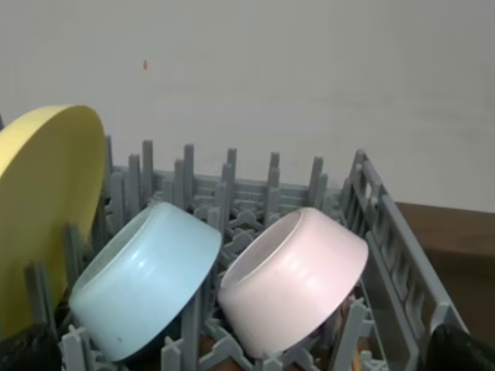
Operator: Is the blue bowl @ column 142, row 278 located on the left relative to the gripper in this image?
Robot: Yes.
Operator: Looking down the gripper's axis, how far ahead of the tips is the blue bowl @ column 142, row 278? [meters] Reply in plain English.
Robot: In the gripper's forward direction, the gap from the tips to the blue bowl @ column 142, row 278 measures 0.127 meters.
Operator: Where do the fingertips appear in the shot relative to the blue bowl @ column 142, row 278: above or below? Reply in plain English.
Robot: The fingertips appear below the blue bowl @ column 142, row 278 in the shot.
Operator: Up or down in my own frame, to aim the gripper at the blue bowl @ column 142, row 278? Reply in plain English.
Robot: For pointing at the blue bowl @ column 142, row 278, the required vertical shift in gripper coordinates is down.
